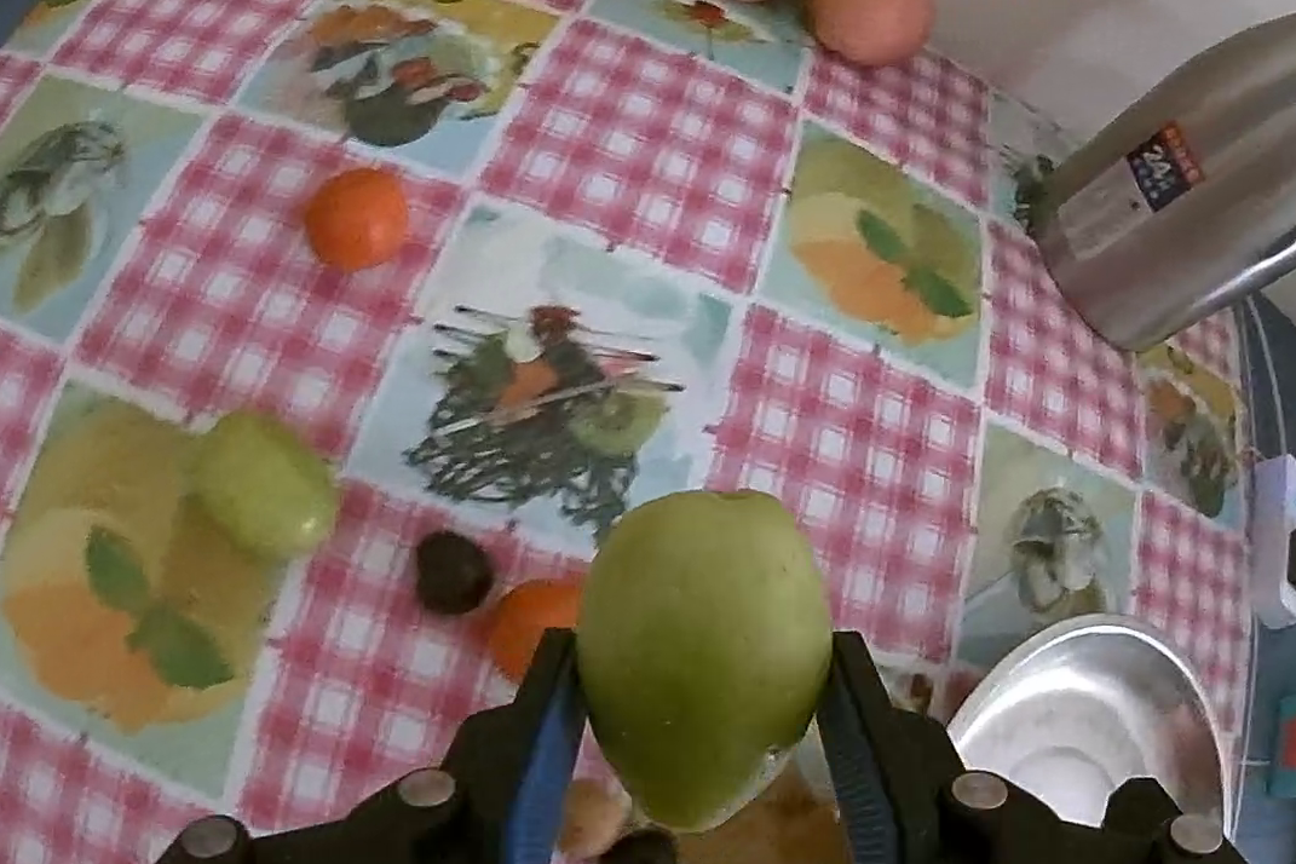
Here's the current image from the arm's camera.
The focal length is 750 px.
Question: With x set to the large green fruit at column 706, row 643's center column, would img[:, :x] contain the steel thermos jug's center?
Answer: no

Question: Would a hand coming straight in from the left edge of the frame pass the steel thermos jug's horizontal position before reaching the large green fruit at column 706, row 643's?
Answer: no

Question: Moving straight from the camera at a steady speed, which of the large green fruit at column 706, row 643 or the steel thermos jug would be reached later?
Answer: the steel thermos jug

Question: After applying np.flipud to the image, which would appear higher, the dark fruit at column 454, row 572 or the steel thermos jug?
Answer: the dark fruit

